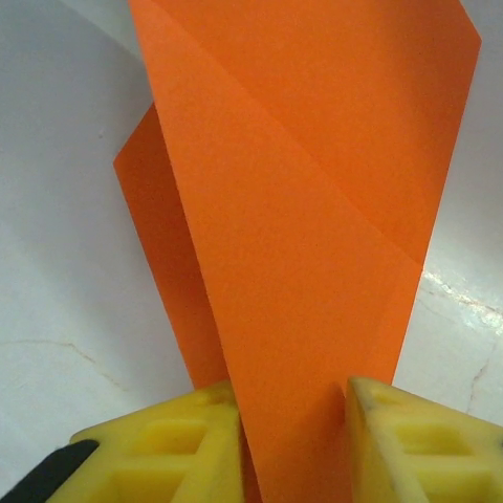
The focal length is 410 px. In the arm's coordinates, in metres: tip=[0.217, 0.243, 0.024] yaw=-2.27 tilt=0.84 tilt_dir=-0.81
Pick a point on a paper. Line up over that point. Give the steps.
Paper: pixel (299, 210)
Where the gripper would land: (301, 398)
Gap right in the picture ≈ -0.002 m
Gap up in the picture ≈ 0.041 m
Picture right, in the arm's axes = (cos(yaw), sin(yaw)) = (cos(-2.27), sin(-2.27)) = (-0.644, -0.765)
Picture up, in the arm's axes = (-sin(yaw), cos(yaw)) = (0.765, -0.644)
Move = gap right * picture right + gap up * picture up = -0.002 * (-0.644, -0.765) + 0.041 * (0.765, -0.644) = (0.033, -0.025) m
Target = tip + move = (0.217, 0.243) + (0.033, -0.025) = (0.250, 0.218) m
Length of the move = sqrt(0.033^2 + (-0.025)^2) = 0.041 m
Lined up to begin with (within 0.02 m)? 0.041 >= 0.02, so no
